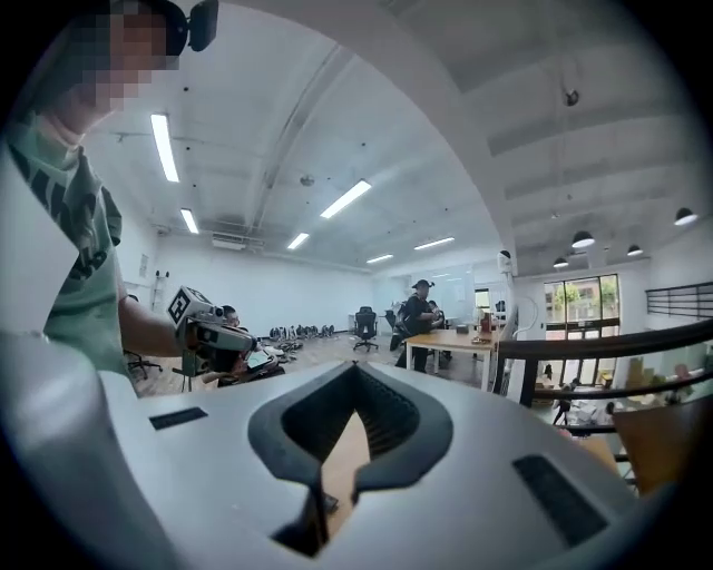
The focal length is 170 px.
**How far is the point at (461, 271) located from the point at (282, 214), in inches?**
The distance is about 220.6 in.

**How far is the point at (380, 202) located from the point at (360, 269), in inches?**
The distance is about 132.3 in.

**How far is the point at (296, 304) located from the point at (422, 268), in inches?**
The distance is about 177.2 in.

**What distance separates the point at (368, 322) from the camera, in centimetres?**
That's 413.5 cm.

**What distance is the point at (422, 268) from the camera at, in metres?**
That's 5.509 m.

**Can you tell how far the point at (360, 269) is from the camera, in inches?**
Looks like 271.4 in.

